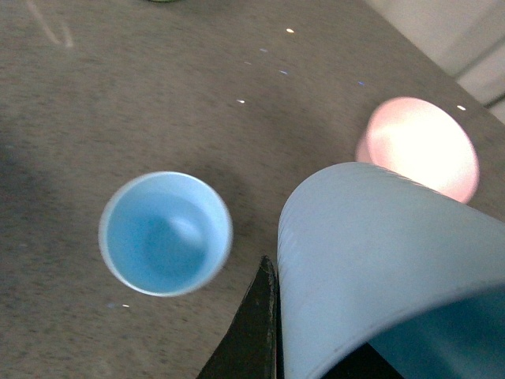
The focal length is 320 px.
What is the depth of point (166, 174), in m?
0.186
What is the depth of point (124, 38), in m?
0.320
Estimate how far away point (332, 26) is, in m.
0.395
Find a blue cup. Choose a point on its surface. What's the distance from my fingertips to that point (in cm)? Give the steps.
Where the fingertips would meet: at (277, 263), depth ≈ 10.0 cm
Blue cup: at (166, 233), depth ≈ 25.6 cm
Ahead = object depth - fingertip depth = 25.6 - 10.0 = 15.6 cm
Right of the fingertips ≈ -7.8 cm
Down from the fingertips ≈ 1.0 cm
Straight-line distance = √(ahead² + right² + down²) = √(15.6² + (-7.8)² + 1.0²) = 17.5 cm
